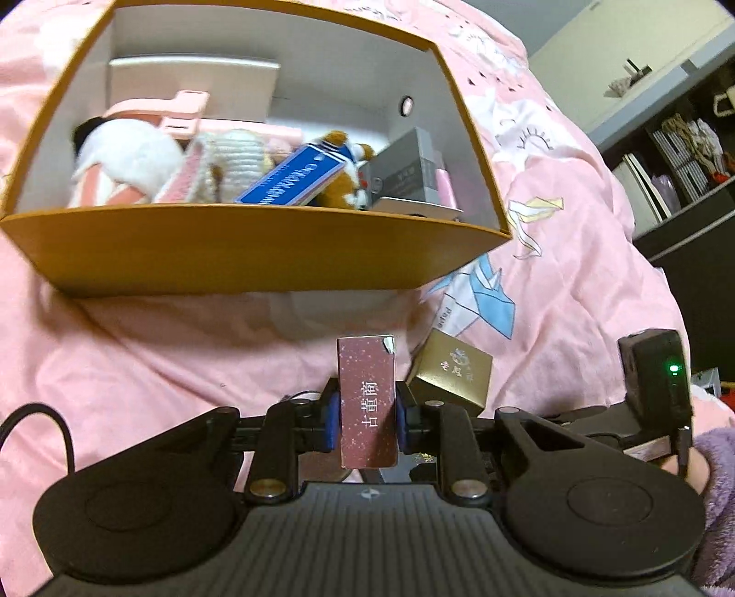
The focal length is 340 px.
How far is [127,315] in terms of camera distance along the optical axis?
171mm

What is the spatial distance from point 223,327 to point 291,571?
0.600 feet

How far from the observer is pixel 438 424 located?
9.3 centimetres

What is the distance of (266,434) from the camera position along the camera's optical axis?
8.0 cm

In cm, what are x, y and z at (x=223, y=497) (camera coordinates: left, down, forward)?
(2.8, 3.7, 5.2)

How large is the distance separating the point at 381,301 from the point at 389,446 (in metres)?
0.141

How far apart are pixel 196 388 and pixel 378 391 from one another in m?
0.126

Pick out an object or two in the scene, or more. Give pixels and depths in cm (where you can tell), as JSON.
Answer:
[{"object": "grey carton", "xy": [409, 172]}, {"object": "purple sleeve", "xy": [717, 464]}, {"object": "blue tag", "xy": [294, 177]}, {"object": "flat maroon box", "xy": [366, 368], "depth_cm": 12.4}, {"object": "gold cube box", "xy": [453, 372]}, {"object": "orange container", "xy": [257, 244]}]

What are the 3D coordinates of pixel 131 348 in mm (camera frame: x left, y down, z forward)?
(148, 28, 171)

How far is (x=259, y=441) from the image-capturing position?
7.6 centimetres

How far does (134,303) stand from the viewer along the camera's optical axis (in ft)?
0.574

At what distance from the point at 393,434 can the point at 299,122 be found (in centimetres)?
24.8

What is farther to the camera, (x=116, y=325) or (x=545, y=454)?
(x=116, y=325)

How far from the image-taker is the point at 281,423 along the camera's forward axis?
86 millimetres

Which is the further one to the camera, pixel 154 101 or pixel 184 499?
pixel 154 101

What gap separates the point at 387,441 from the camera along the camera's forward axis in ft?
0.390

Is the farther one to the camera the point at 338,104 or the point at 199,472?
the point at 338,104

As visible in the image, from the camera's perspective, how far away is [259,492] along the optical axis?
0.187 feet
